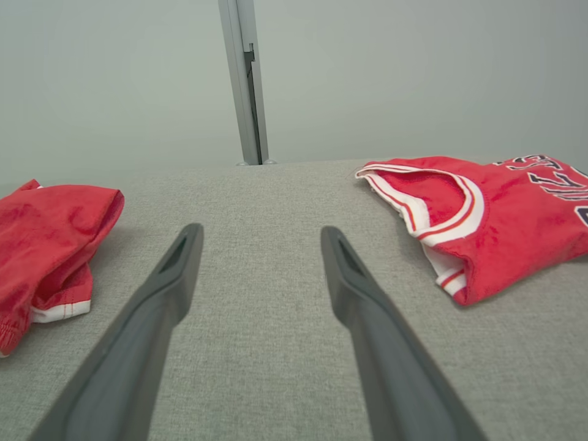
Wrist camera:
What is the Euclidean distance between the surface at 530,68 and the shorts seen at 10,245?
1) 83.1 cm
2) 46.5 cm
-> 1
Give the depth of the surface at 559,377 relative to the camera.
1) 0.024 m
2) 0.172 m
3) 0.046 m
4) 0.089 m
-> 2
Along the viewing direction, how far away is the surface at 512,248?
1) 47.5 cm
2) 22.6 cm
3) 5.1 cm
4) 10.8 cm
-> 2
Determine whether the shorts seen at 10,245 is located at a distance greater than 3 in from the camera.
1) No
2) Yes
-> 2
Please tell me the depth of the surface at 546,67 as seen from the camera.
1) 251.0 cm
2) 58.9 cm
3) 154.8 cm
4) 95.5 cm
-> 2
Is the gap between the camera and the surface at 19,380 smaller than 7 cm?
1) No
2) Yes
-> 1
